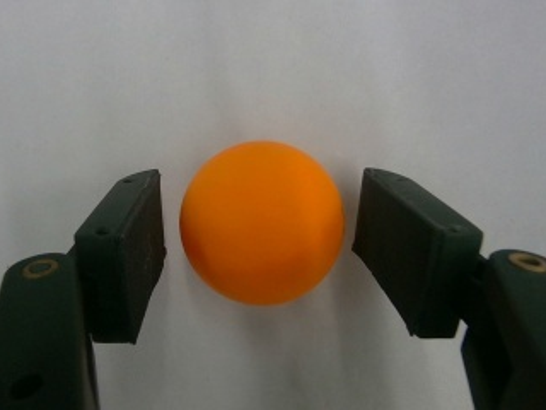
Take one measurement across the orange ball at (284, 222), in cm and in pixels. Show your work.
Physical span ≈ 3.8 cm
Edge pixels: (180, 222), (343, 222)
Apparent span = 343 - 180 = 163 px
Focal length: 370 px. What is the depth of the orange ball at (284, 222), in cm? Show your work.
Distance = focal length · physical span / apparent span = 370 · 3.8 / 163 = 8.6 cm
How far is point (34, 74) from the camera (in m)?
0.122
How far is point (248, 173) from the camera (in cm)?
8.3
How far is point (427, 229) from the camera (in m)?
0.069
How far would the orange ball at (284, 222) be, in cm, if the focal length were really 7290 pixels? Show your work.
Distance = focal length · physical span / apparent span = 7290 · 3.8 / 163 = 170.0 cm
